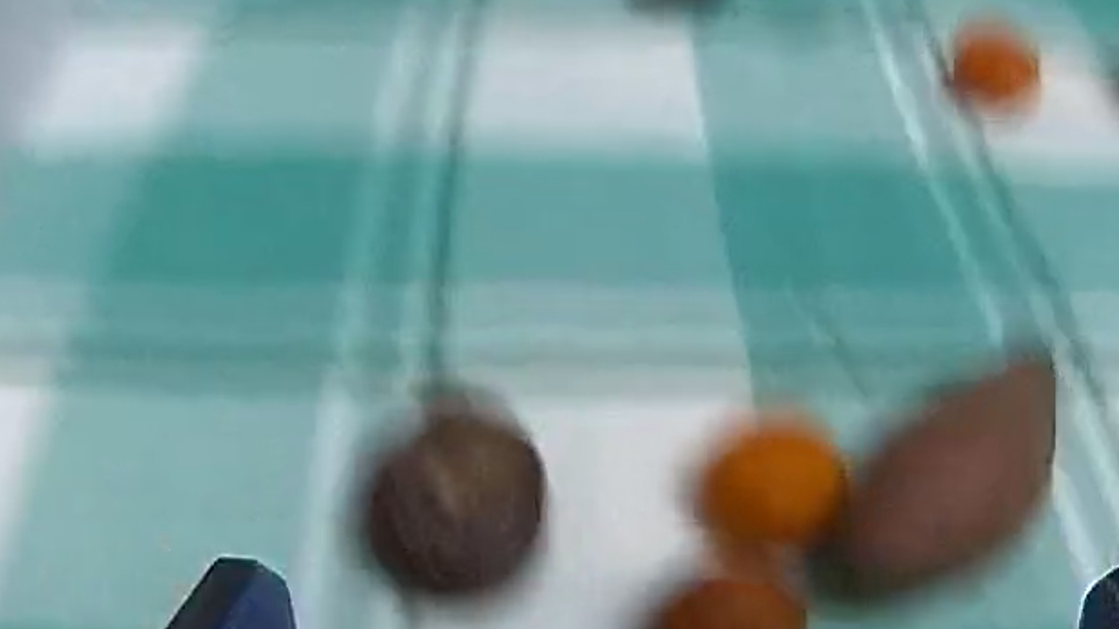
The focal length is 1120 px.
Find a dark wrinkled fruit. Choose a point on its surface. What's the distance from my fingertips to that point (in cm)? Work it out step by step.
Where the fingertips would meet: at (677, 564), depth ≈ 13.1 cm
Dark wrinkled fruit: at (456, 499), depth ≈ 22.0 cm
Forward = object depth - fingertip depth = 22.0 - 13.1 = 8.9 cm
Right of the fingertips ≈ -4.5 cm
Down from the fingertips ≈ 1.1 cm
Distance = sqrt(forward^2 + right^2 + down^2) = sqrt(8.9^2 + (-4.5)^2 + 1.1^2) = 10.0 cm
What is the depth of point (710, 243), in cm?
31.9
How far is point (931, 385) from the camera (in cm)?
28.3
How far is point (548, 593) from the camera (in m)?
0.23
